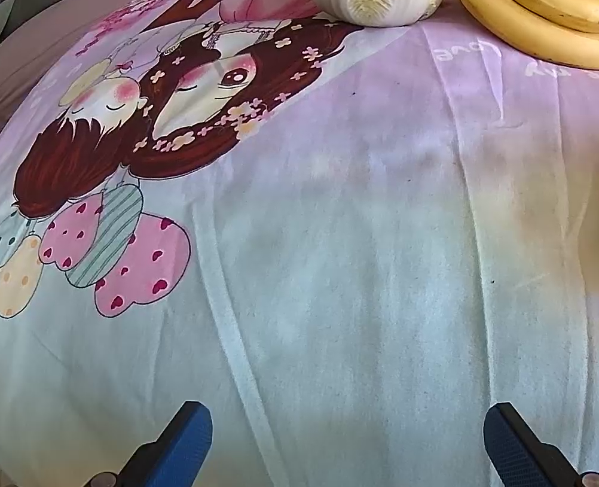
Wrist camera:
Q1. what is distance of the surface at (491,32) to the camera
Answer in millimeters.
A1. 229

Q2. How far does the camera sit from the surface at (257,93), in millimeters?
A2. 239

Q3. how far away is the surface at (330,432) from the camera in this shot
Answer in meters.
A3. 0.131

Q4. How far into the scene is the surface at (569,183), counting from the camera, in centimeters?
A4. 15.9

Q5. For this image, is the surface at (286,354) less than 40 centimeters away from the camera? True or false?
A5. true

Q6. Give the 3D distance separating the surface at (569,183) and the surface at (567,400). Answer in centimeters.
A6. 11.7

